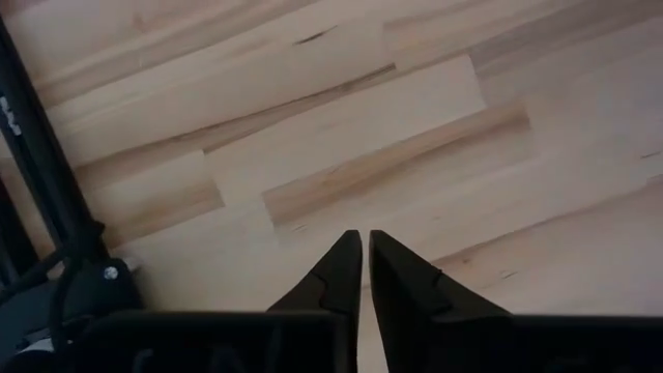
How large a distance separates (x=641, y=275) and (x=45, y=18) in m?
0.483

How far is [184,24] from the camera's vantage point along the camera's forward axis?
0.242 m

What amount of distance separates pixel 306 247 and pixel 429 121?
13.0 centimetres

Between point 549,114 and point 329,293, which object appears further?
point 549,114

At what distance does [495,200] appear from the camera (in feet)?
0.813

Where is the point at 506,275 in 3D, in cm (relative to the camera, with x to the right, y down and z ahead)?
(13.1, 6.5, 25.3)

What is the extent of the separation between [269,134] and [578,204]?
0.769 feet

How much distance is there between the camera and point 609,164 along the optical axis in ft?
0.795

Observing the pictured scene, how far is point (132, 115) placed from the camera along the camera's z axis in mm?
250

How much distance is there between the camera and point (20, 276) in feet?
0.805

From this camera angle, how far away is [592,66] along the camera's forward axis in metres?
0.236

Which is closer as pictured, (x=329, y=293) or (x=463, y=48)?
(x=329, y=293)

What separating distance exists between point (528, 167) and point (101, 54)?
32.6cm

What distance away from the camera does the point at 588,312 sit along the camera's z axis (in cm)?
25.5

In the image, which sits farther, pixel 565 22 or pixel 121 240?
pixel 121 240

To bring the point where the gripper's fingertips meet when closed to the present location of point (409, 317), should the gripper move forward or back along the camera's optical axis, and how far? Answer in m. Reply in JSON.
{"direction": "back", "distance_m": 0.044}

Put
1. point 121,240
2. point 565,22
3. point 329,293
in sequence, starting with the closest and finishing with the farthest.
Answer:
point 329,293 < point 565,22 < point 121,240

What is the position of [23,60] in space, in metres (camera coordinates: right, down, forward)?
(-0.231, -0.096, 0.248)

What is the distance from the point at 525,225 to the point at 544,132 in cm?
6.9

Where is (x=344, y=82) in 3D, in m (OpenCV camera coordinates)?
(0.008, -0.077, 0.242)

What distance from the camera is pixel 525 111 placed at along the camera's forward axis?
0.240 meters

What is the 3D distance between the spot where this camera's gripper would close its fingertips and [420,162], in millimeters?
152

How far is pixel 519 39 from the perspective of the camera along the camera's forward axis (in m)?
0.235

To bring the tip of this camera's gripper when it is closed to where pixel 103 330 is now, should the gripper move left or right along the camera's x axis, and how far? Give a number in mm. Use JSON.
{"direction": "left", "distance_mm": 34}

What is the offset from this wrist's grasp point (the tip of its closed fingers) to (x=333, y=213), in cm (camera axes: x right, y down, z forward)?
(-1.0, -0.1, 14.3)

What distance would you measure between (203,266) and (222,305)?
0.111 ft

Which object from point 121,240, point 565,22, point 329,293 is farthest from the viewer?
point 121,240
